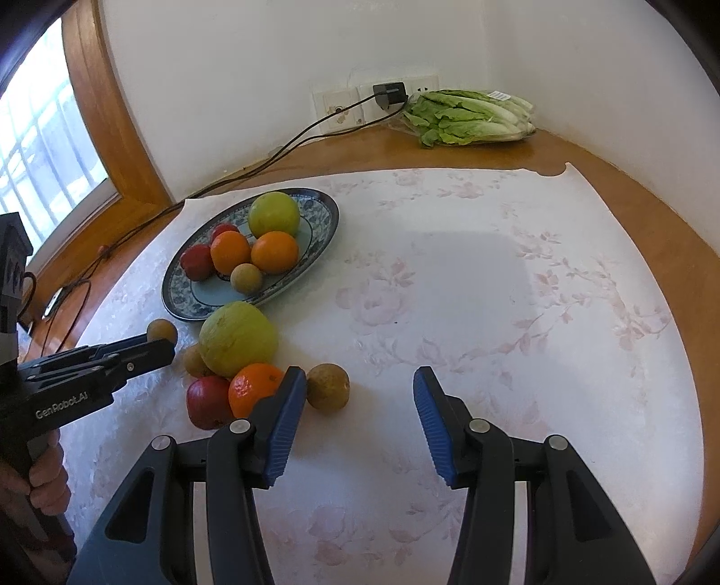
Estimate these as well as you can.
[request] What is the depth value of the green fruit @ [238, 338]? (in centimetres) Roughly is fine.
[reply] Roughly 13 cm
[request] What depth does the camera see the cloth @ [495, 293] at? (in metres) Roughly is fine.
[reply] Roughly 0.16 m
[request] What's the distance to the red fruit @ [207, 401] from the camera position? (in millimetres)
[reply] Roughly 124 mm
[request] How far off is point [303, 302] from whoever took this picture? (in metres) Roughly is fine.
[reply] Roughly 0.19 m
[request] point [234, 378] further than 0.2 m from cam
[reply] No
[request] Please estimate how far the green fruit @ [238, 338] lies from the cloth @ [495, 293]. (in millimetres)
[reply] Roughly 150 mm
